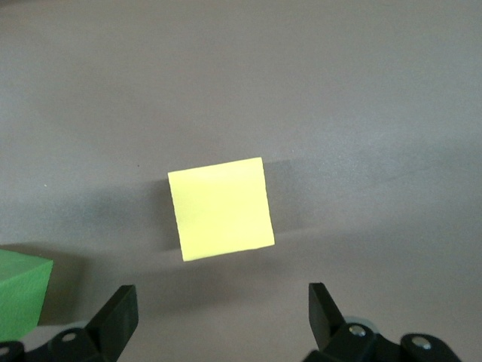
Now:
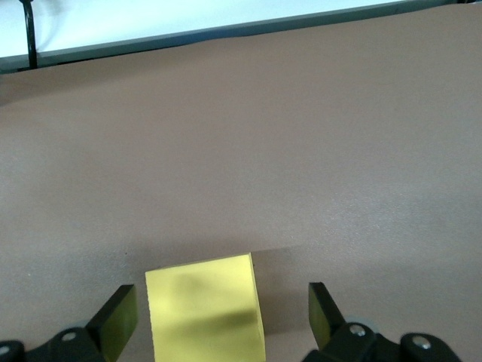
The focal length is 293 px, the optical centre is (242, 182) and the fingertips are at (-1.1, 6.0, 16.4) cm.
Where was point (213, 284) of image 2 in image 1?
[229, 184]
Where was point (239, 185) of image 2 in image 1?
[243, 101]
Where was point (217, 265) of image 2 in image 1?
[232, 167]
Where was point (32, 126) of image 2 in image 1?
[27, 35]
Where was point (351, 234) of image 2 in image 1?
[346, 149]
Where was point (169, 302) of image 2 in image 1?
[191, 199]
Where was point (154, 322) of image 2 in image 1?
[179, 215]
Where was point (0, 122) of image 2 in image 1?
out of view
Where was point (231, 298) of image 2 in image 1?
[245, 196]
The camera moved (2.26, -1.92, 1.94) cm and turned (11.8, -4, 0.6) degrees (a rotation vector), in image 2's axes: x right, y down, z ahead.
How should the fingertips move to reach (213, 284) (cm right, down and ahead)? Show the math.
Same point in image 1: (229, 184)
Lens distortion: small
With the camera's turn undone = (229, 184) rotated by (-11.8, 4, -0.6) degrees = (250, 245)
Disparity in y = 245 - 284 = -39 px
Pixels from centre = 245 - 182 = 63 px
Depth = (focal length * move down - pixels from centre * move ahead) / disparity = (293 * (-1.92) - 63 * 1.94) / (-39) = (-562.56 - 122.22) / (-39) = -684.78 / (-39) = 17.6 cm
Right of the camera = (x - centre x) * depth / focal length = (213 - 242) * 17.6 / 293 = -1.7 cm
Down from the camera = (y - centre y) * depth / focal length = (284 - 182) * 17.6 / 293 = 6.1 cm
Offset = (right, down, depth) - fingertips = (-1.7, 6.1, 17.6) - (-1.1, 6.0, 16.4) = (-0.6, 0.1, 1.2) cm
If I closed now, would that point be between the fingertips? maybe
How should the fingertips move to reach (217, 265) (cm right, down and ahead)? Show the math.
Same point in image 1: (232, 167)
Lens distortion: small
With the camera's turn undone = (232, 167) rotated by (-11.8, 4, -0.6) degrees = (253, 228)
Disparity in y = 228 - 265 = -37 px
Pixels from centre = 228 - 182 = 46 px
Depth = (focal length * move down - pixels from centre * move ahead) / disparity = (293 * (-1.92) - 46 * 1.94) / (-37) = (-562.56 - 89.24) / (-37) = -651.8 / (-37) = 17.6 cm
Right of the camera = (x - centre x) * depth / focal length = (217 - 242) * 17.6 / 293 = -1.5 cm
Down from the camera = (y - centre y) * depth / focal length = (265 - 182) * 17.6 / 293 = 5.0 cm
Offset = (right, down, depth) - fingertips = (-1.5, 5.0, 17.6) - (-1.1, 6.0, 16.4) = (-0.4, -1.0, 1.2) cm
If I closed now, would that point be between the fingertips? maybe
